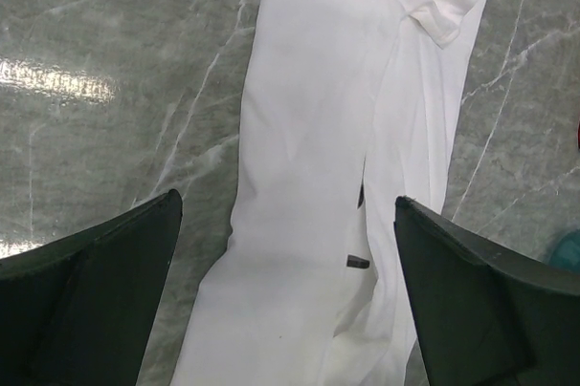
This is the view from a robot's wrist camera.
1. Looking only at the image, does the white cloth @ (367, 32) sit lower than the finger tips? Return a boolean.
false
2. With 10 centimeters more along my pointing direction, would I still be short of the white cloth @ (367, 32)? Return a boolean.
true
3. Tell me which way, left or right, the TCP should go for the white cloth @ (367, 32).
right
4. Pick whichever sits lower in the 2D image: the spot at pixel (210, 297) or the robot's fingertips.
the spot at pixel (210, 297)
